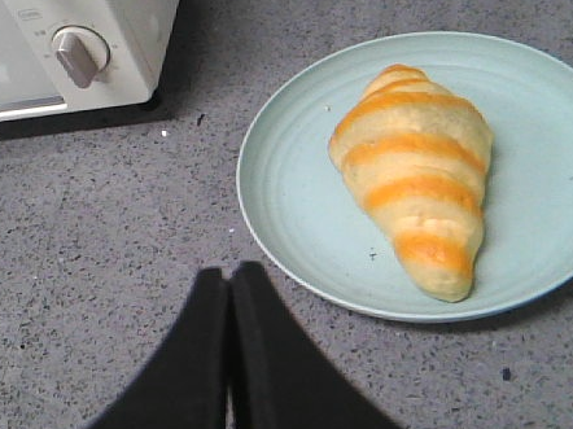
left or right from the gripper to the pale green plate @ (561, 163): right
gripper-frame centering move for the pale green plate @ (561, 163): right 17.6 cm; down 6.0 cm
